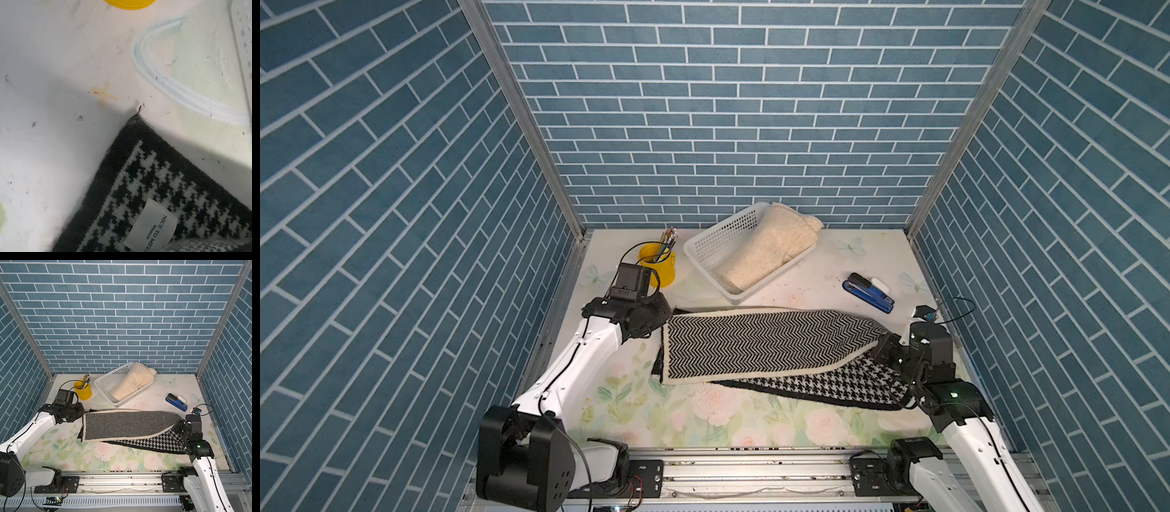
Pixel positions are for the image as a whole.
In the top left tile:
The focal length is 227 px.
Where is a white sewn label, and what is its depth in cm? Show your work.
Location: (151, 227)
Edge pixels: (135, 221), (170, 240)
Apparent size = sqrt((170 - 135)^2 + (240 - 221)^2) = 40 px
Actual size: about 4.2 cm
Depth = focal length * actual size / apparent size = 227 * 4.2 / 40 = 23.8 cm
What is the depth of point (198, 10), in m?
0.243
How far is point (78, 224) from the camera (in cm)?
20.1
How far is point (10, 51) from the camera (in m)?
0.179
